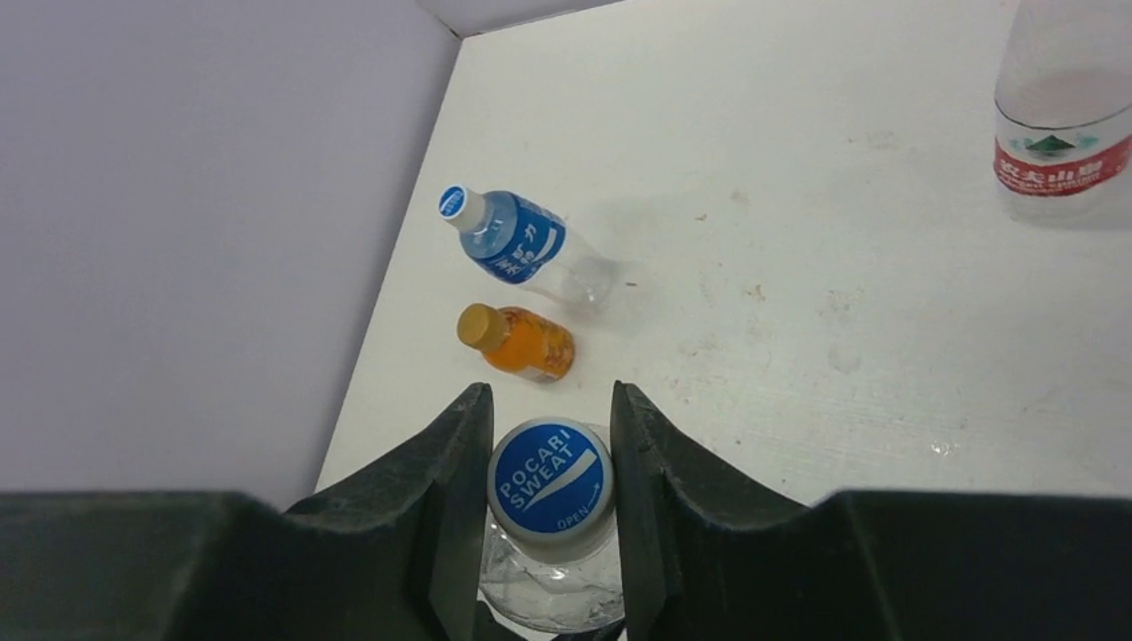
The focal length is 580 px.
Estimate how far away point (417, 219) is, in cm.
80.5
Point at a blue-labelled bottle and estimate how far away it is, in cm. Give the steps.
Pixel: (521, 243)
Opposite edges: (506, 283), (543, 209)
Apparent span = sqrt((543 - 506)^2 + (283 - 209)^2) = 83 px
Physical span ≈ 7.1 cm
Distance = focal length * physical span / apparent span = 580 * 7.1 / 83 = 49.6 cm
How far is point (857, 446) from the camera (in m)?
0.423
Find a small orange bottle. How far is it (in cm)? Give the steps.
Pixel: (525, 343)
Opposite edges: (505, 371), (526, 309)
Apparent span = sqrt((526 - 505)^2 + (371 - 309)^2) = 65 px
Physical span ≈ 6.1 cm
Distance = focal length * physical span / apparent span = 580 * 6.1 / 65 = 54.4 cm
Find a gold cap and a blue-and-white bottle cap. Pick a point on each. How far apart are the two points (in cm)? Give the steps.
Gold cap: at (481, 327), depth ≈ 50.8 cm
Blue-and-white bottle cap: at (551, 464), depth ≈ 13.3 cm
Offset in the image plane ≈ 7.3 cm
Depth offset = 50.8 - 13.3 = 37.5 cm
Total distance = sqrt(offset in the image plane^2 + depth offset^2) = sqrt(7.3^2 + 37.5^2) = 38.2 cm
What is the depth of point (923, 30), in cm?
48.3
